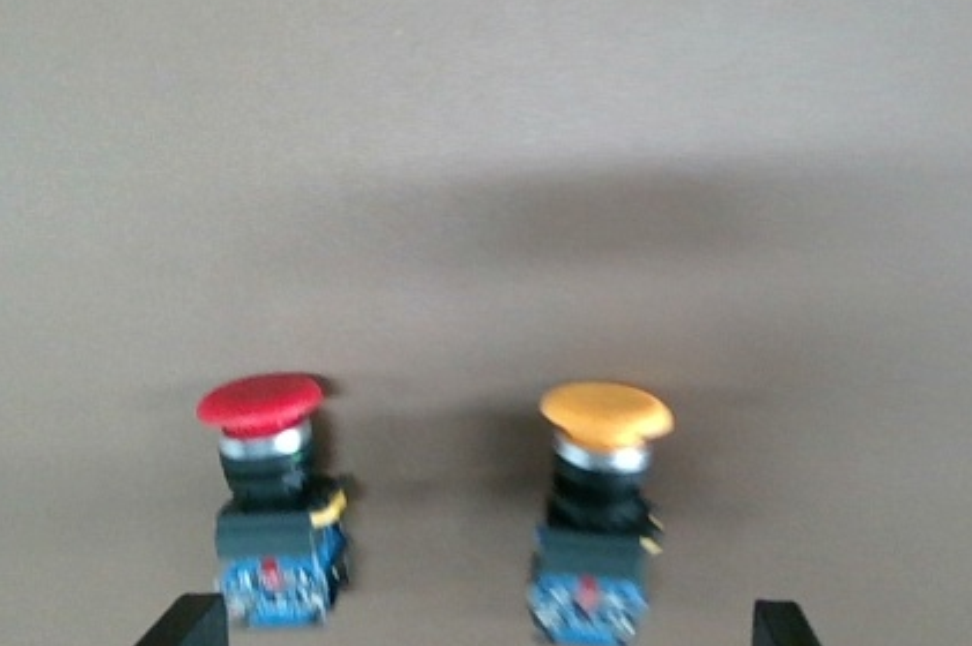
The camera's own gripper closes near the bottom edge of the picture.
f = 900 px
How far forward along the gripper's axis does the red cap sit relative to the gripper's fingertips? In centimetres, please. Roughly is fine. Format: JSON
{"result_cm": 12}
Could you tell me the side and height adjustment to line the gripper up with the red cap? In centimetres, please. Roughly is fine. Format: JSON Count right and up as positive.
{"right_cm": -8, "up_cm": 1}
